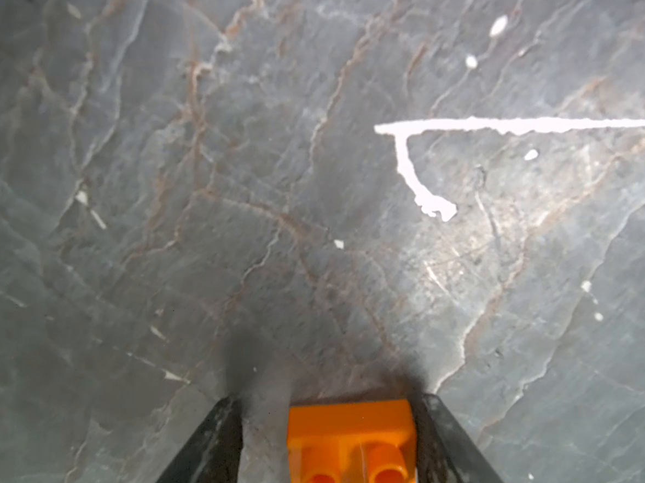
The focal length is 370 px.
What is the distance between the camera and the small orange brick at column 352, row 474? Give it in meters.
Somewhere near 0.092 m.
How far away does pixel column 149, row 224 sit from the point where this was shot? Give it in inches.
It's roughly 3.0 in from the lens.
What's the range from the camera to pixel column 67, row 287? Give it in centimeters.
Around 8.2 cm.
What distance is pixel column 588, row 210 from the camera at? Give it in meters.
0.078 m.
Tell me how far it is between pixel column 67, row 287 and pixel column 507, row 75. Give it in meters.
I get 0.100 m.
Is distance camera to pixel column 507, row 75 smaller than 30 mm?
No
